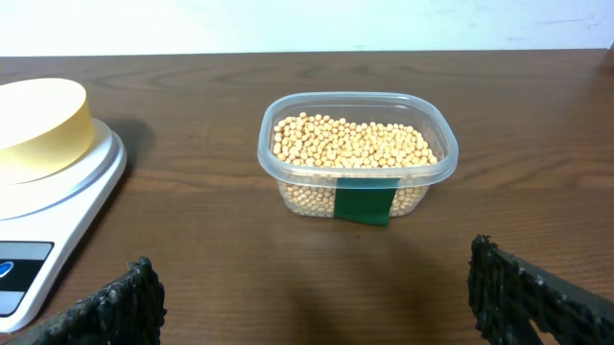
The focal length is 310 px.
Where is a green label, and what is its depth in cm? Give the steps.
Position in the image: (365, 203)
Opposite edges: (334, 196), (392, 202)
Size in pixels = √((392 − 334)² + (202 − 196)²) = 58 px
True size ≈ 4.7 cm
Distance = focal length × true size / size in pixels = 310 × 4.7 / 58 = 25.1 cm
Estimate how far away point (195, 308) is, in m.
0.226
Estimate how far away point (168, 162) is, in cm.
34.5
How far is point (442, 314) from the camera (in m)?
0.220
